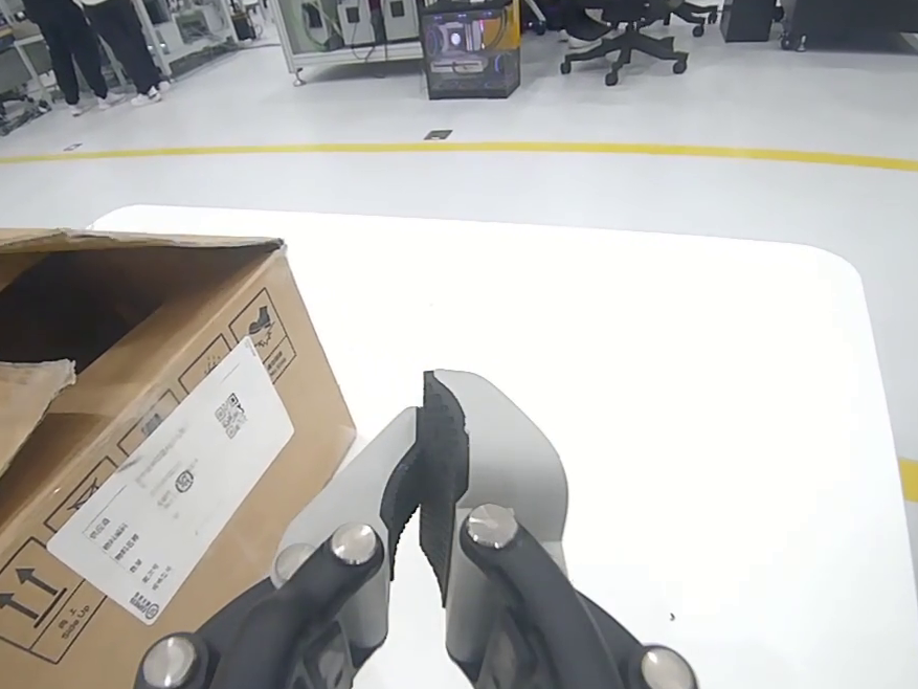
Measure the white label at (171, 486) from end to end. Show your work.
Physical span ≈ 12.4 cm
Endpoints: (97, 586), (263, 365)
Span in the image = √((263 − 97)² + (586 − 365)²) = 276 px
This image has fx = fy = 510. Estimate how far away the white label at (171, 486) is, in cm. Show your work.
Distance from the camera = focal length × physical span ÷ span in the image = 510 × 12.4 ÷ 276 = 22.9 cm
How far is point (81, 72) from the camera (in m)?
4.04
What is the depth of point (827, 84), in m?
2.17
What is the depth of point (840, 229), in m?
1.45
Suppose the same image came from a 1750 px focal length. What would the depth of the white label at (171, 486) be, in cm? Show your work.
Distance from the camera = focal length × physical span ÷ span in the image = 1750 × 12.4 ÷ 276 = 78.6 cm
